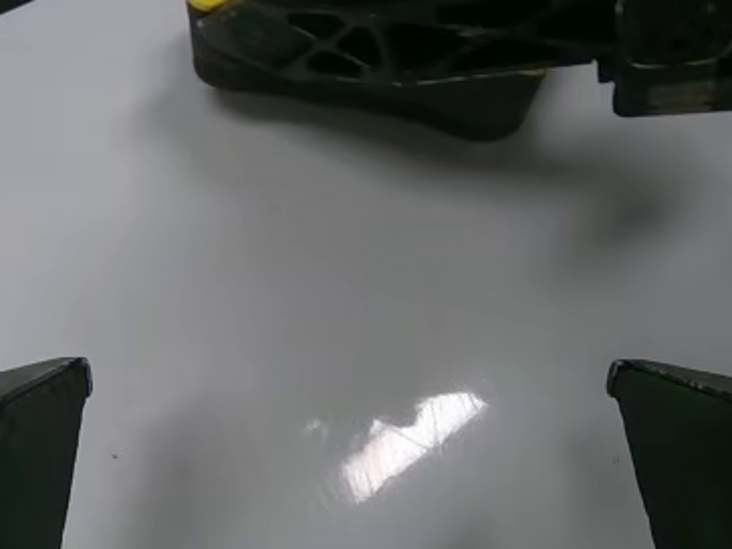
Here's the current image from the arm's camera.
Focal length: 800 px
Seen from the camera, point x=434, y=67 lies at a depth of 0.131 m.
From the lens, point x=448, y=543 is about 0.140 m away.
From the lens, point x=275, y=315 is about 0.155 m away.
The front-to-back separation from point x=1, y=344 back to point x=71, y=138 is 0.026 m.
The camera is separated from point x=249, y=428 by 0.144 m.
